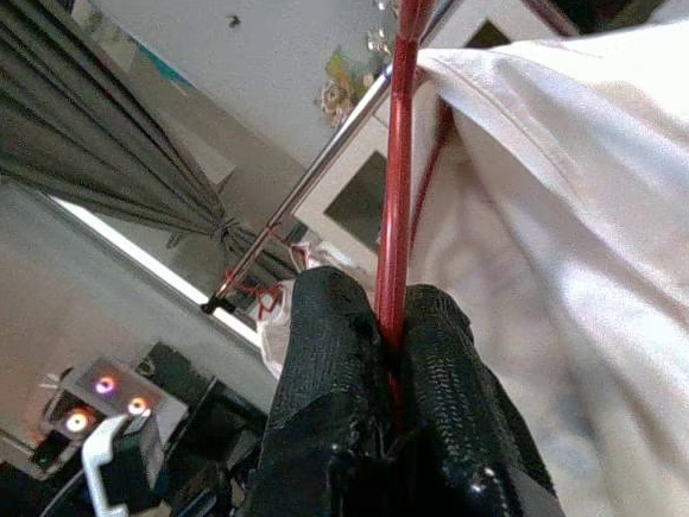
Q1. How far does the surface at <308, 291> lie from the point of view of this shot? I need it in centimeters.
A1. 8.2 centimeters

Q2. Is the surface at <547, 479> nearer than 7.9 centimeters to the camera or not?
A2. yes

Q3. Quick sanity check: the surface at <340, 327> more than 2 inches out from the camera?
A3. yes

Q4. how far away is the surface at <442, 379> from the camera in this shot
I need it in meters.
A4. 0.065 meters

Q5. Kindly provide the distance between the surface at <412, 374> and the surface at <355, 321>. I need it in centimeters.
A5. 1.2 centimeters

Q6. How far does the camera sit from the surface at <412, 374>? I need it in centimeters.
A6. 6.7 centimeters

